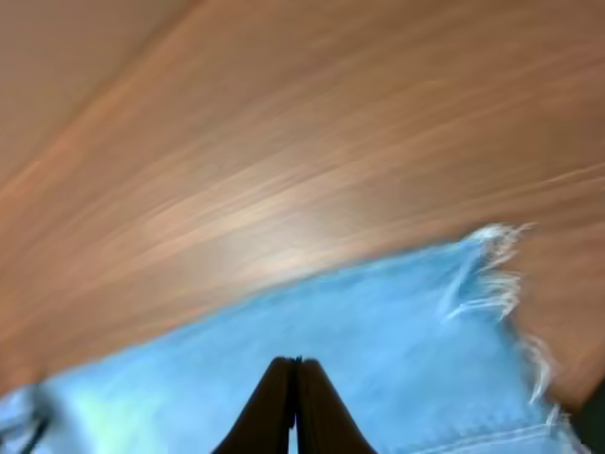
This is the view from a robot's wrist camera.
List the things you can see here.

Blue frayed fabric, a brown wood-grain surface, dark gripper tips and a dark item at the lower right corner.

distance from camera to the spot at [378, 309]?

0.245 m.

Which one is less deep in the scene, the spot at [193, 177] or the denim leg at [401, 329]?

The denim leg at [401, 329].

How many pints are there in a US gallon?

Eight pints

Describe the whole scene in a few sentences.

A piece of light blue, denim-like fabric with a frayed, whitish edge lies on a brown wood-grain surface. The dark tips of a gripper reach in from the bottom of the view. The picture is rather blurry, and there is a dark patch in the lower right corner.

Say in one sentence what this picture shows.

It shows a blurry close view of frayed blue fabric on a brown wooden surface, with a dark gripper over it.

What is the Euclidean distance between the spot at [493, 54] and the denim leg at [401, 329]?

0.153 m.

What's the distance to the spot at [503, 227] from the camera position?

0.204 m.

